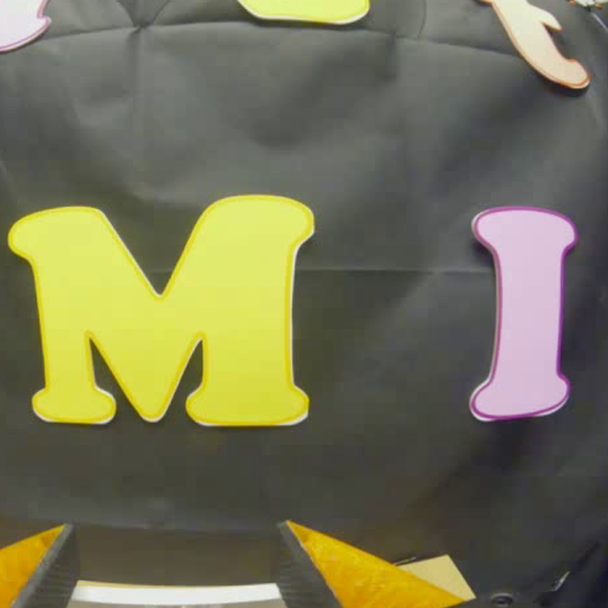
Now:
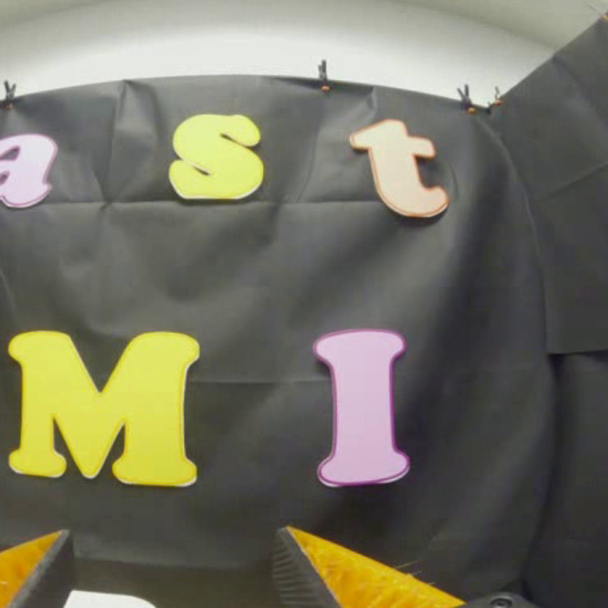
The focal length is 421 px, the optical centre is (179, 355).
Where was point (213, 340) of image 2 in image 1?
[331, 206]
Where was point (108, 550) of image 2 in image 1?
[184, 519]
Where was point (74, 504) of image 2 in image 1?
[131, 460]
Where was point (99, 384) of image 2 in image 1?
[157, 282]
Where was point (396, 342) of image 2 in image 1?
[567, 230]
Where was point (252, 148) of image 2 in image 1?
out of view
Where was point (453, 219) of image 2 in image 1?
[597, 99]
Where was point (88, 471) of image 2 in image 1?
[150, 412]
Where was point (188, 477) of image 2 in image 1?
[298, 411]
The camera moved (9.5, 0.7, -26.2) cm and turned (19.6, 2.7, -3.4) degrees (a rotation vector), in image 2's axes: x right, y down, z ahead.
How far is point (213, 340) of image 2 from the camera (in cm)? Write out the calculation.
Same point in image 1: (331, 206)
Lens distortion: too large to triangulate
Depth ~ 72.6 cm
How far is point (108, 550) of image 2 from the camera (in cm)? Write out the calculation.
Same point in image 1: (184, 519)
Lens distortion: too large to triangulate
Depth ~ 67.5 cm
